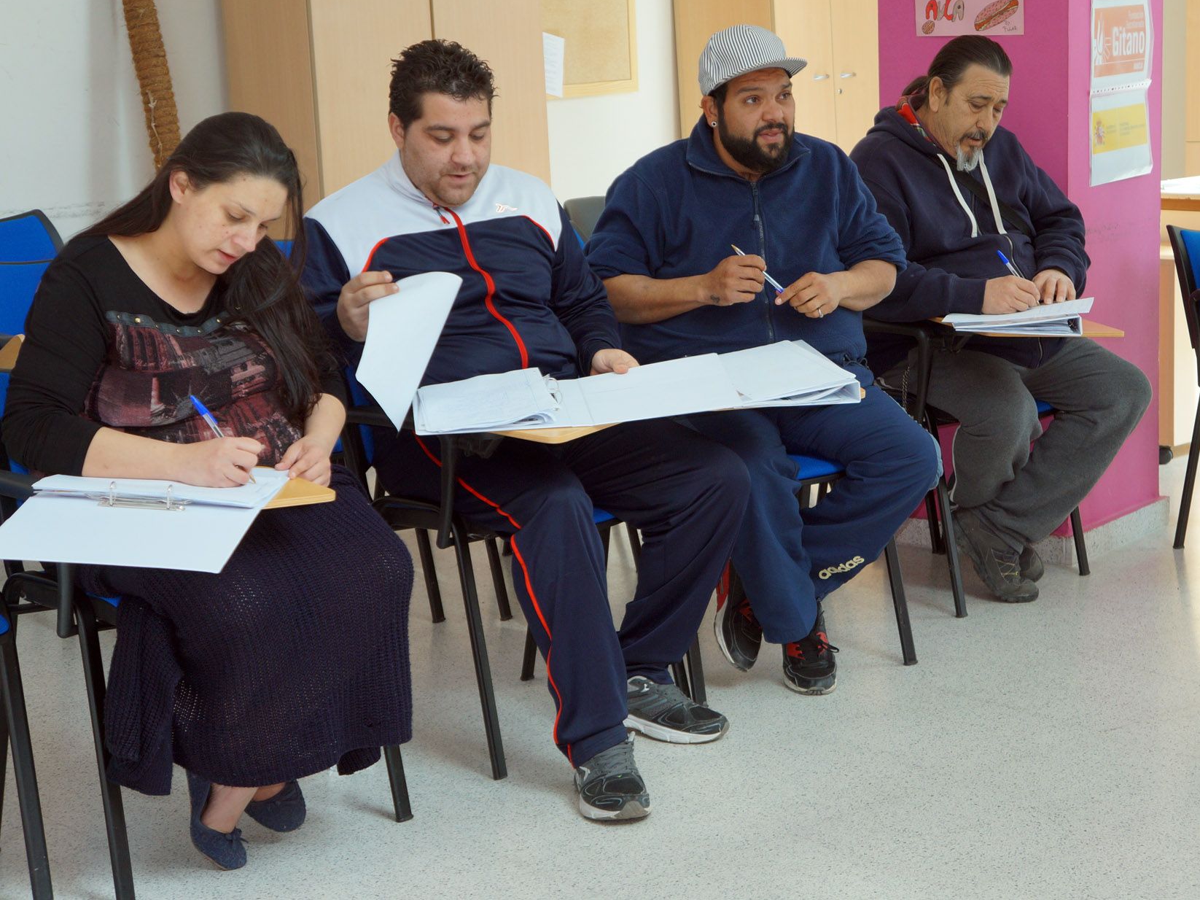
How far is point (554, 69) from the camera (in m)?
5.887
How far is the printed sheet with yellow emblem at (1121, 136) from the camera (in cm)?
352.0
